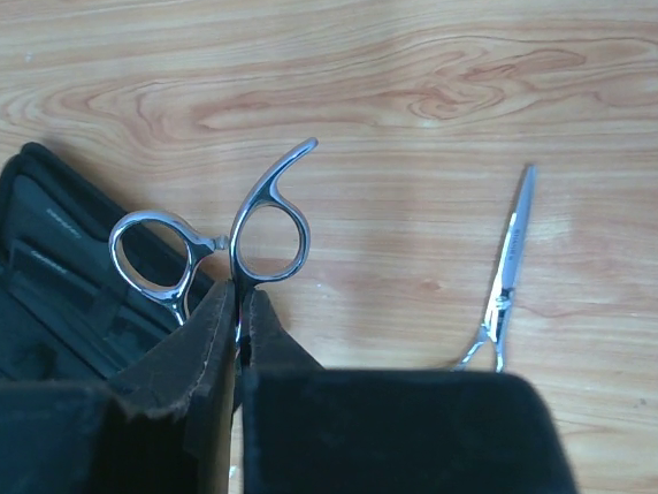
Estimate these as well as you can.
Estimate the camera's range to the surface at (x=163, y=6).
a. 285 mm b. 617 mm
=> a
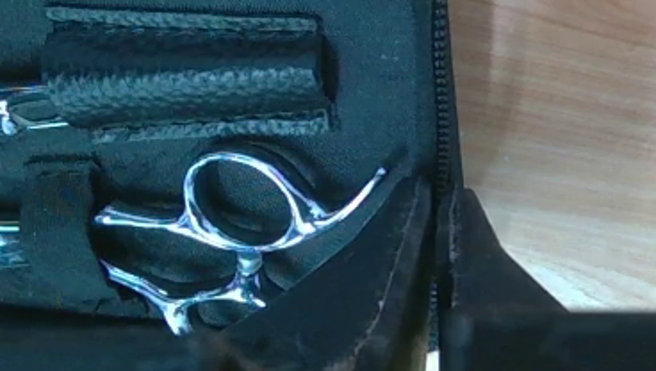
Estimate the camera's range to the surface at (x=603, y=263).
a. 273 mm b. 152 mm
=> b
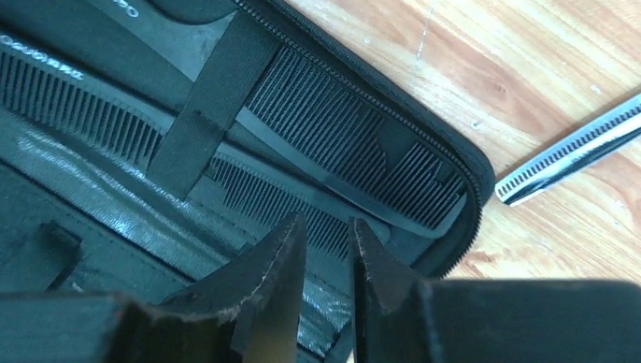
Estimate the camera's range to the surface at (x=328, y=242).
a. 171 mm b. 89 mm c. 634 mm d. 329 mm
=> a
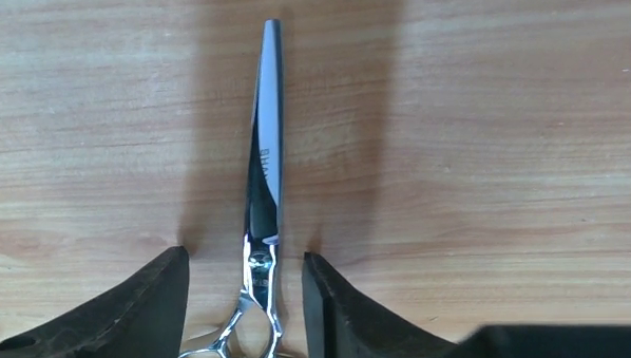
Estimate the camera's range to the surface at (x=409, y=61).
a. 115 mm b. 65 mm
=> a
